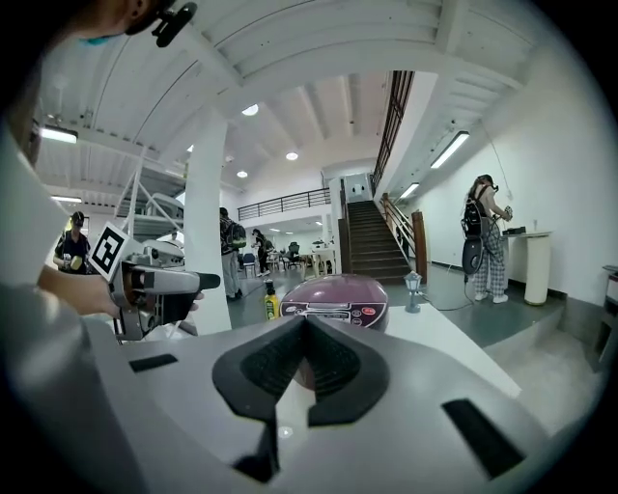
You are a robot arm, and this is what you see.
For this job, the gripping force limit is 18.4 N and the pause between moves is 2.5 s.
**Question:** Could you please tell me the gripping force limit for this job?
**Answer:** 18.4 N

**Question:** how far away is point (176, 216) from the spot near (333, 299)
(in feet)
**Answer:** It comes to 5.1 ft.

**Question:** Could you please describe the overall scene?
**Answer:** The view is from a gripper with dark jaws, facing a shiny maroon object on a white surface in a large, white-walled indoor space. Several people are standing around the room, some wearing gear on their heads or backs. Stairs lead to an upper level with dark railings, and bright lights hang from the ceiling.

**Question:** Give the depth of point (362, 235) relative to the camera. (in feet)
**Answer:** The camera is 13.3 ft from point (362, 235).

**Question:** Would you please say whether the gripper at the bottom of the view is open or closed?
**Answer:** It looks slightly open at the base, with the tips nearly together.

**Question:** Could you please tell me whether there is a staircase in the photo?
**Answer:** Yes, there is.

